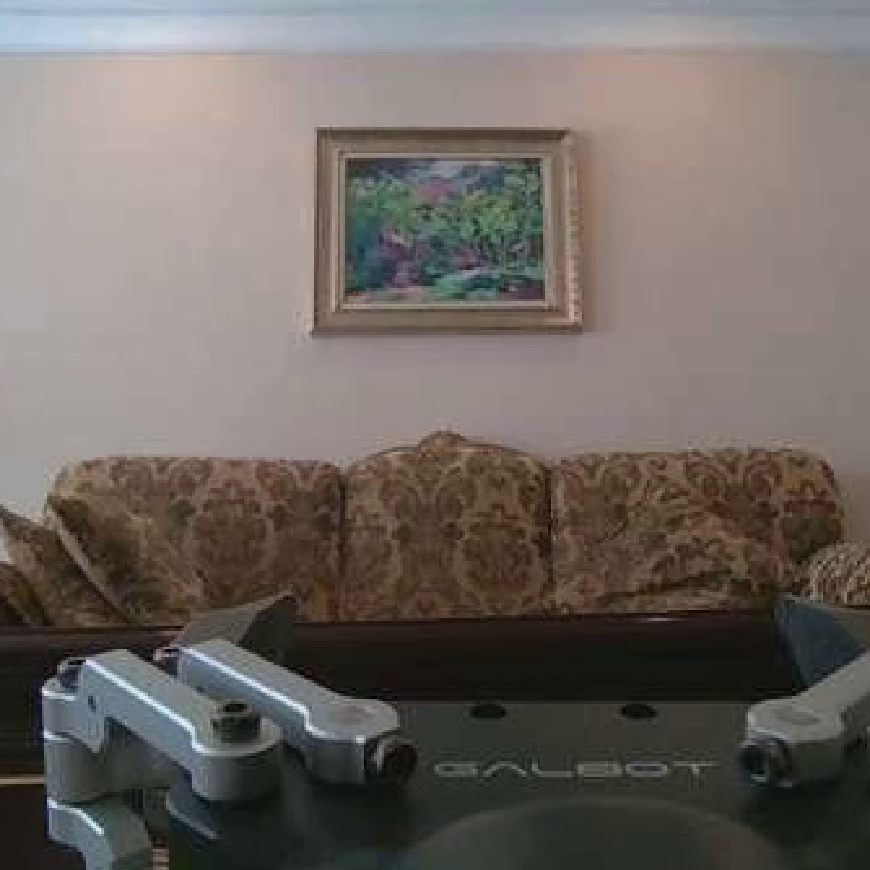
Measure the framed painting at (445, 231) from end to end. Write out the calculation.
Real size ≈ 73.7 cm
Edge pixels: (318, 231), (577, 231)
Size in pixels = 577 - 318 = 259 px
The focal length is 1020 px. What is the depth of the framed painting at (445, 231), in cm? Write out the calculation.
Distance from the camera = focal length * real size / size in pixels = 1020 * 73.7 / 259 = 290.2 cm
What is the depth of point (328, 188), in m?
2.90
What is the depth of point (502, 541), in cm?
240.4
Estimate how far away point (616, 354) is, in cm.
283.6
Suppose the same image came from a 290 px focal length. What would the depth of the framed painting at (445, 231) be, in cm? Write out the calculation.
Distance from the camera = focal length * real size / size in pixels = 290 * 73.7 / 259 = 82.5 cm
